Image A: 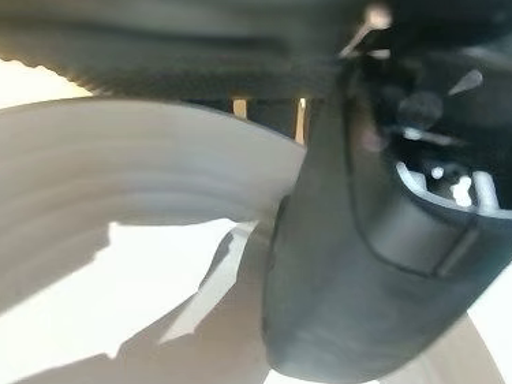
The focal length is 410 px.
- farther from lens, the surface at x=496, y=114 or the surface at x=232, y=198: The surface at x=232, y=198.
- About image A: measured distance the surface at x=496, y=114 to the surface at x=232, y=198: 7 centimetres.
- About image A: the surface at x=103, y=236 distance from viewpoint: 11 centimetres.
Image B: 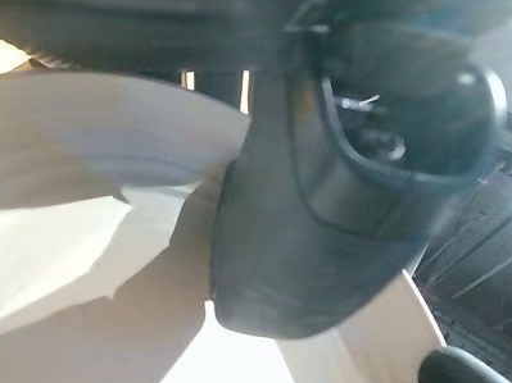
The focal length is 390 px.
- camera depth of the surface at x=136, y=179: 10 centimetres.
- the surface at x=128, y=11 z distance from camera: 6 centimetres.
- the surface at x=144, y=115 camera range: 9 centimetres.
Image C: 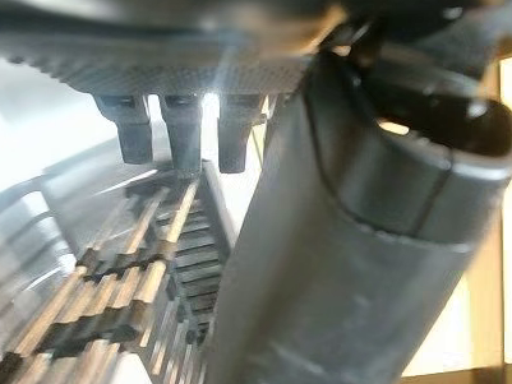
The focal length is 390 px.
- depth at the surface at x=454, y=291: 5 centimetres.
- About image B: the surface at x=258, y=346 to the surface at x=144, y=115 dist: 7 centimetres.
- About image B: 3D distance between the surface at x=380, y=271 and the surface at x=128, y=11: 6 centimetres.
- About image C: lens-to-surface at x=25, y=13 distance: 5 centimetres.
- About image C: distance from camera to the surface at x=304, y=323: 5 centimetres.
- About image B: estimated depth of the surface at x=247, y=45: 6 centimetres.
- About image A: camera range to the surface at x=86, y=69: 8 centimetres.
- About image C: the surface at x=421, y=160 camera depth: 4 centimetres.
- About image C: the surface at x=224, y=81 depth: 7 centimetres.
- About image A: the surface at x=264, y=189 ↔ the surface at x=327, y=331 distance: 5 centimetres.
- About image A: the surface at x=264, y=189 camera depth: 11 centimetres.
